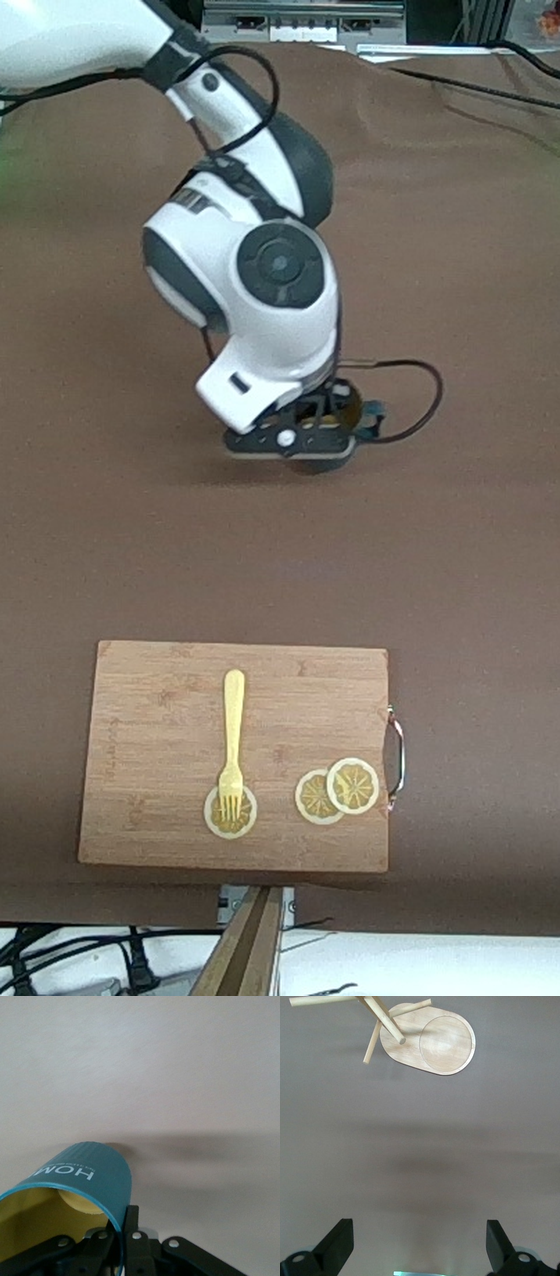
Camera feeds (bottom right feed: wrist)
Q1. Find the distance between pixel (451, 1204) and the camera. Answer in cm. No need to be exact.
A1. 61

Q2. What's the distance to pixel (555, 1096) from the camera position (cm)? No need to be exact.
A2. 52

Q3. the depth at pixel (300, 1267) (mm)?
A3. 101

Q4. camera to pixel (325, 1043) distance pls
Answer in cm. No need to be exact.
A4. 53

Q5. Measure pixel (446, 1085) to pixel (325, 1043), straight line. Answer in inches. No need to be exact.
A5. 12

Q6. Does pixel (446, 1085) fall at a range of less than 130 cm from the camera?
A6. Yep.

